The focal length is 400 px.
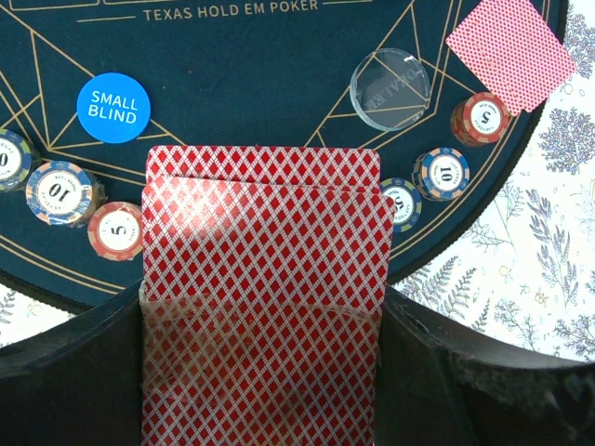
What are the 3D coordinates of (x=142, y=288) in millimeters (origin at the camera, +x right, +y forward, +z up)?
(-41, 102, -17)

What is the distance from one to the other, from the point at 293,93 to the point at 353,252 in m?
0.229

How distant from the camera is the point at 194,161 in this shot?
0.104 m

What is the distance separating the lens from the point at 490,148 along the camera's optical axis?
0.348m

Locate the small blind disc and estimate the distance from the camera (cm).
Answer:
(113, 107), 27.3 cm

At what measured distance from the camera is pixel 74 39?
27.2 centimetres

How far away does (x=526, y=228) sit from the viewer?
0.360 meters

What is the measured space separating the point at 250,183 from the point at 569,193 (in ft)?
1.195

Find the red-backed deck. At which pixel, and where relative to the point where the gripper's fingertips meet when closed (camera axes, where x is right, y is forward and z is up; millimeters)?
[265, 231], offset (6, -44, 18)

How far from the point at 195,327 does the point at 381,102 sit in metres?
0.275

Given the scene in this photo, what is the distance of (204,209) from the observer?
10.2cm

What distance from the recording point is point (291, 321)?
3.66 inches

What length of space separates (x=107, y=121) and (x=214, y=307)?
223mm

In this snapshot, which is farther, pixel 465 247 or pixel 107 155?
pixel 465 247

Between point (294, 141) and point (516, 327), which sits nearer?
point (294, 141)

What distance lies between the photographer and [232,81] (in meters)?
0.298

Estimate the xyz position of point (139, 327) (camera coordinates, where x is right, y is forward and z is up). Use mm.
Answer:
(-40, 99, -27)

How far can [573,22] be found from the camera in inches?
14.70

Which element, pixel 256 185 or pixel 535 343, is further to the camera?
pixel 535 343

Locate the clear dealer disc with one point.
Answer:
[390,89]
